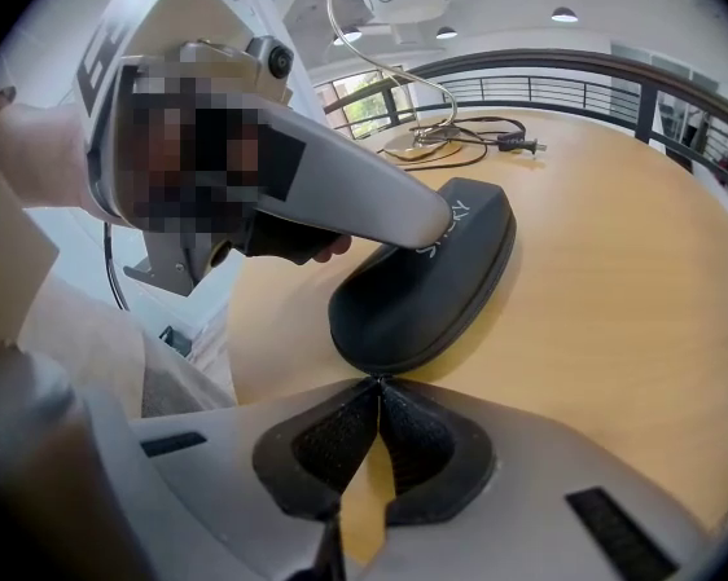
Would you say the spot at (346, 368) sits under 17 centimetres away from the camera?
yes
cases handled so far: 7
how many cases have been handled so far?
7 cases
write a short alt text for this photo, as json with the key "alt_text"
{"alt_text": "a gripper reaching over a dark zip-up style case on a round wooden table, seen from a second gripper"}
How far away from the viewer does the spot at (384, 316) sit? Use a full sentence.
The spot at (384, 316) has a depth from the camera of 8.5 centimetres.
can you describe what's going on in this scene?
two grey grippers are held over a light wooden table, with a dark case lying between them. further back there's a stand with a metal stem and a black cable with a plug. behind the table are a dark railing and some ceiling lights.
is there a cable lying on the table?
yes, a black one
